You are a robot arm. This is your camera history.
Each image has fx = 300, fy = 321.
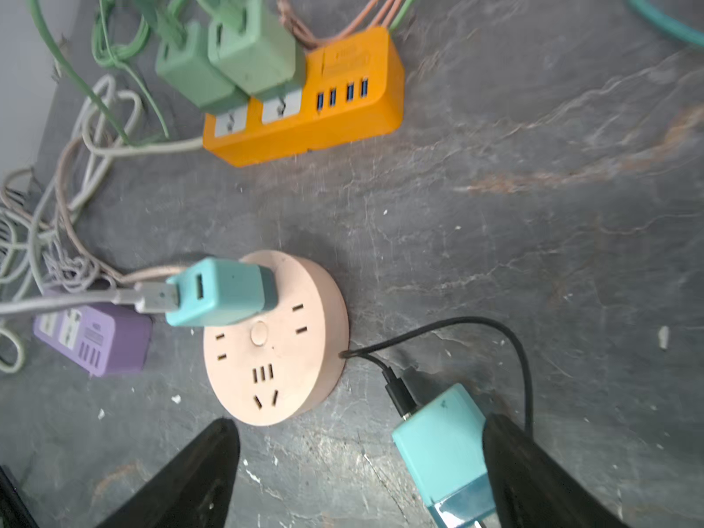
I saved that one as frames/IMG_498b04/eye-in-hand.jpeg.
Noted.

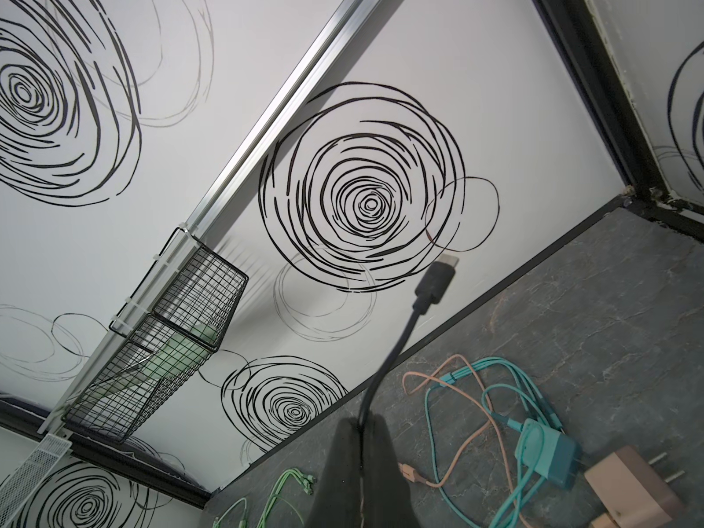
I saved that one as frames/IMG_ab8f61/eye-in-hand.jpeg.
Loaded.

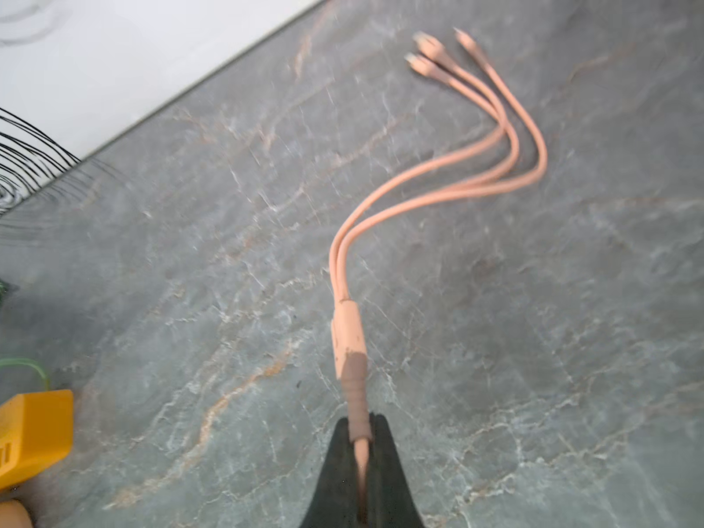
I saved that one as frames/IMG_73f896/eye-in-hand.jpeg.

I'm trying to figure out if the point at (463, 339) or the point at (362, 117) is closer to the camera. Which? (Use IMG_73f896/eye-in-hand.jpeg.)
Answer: the point at (463, 339)
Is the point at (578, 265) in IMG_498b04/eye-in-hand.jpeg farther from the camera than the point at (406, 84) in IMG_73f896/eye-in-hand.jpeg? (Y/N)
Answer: N
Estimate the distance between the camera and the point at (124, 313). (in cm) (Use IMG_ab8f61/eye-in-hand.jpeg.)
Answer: ~53cm
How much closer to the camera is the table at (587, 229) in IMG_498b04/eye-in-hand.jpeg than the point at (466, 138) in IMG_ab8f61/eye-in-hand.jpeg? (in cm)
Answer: 28cm
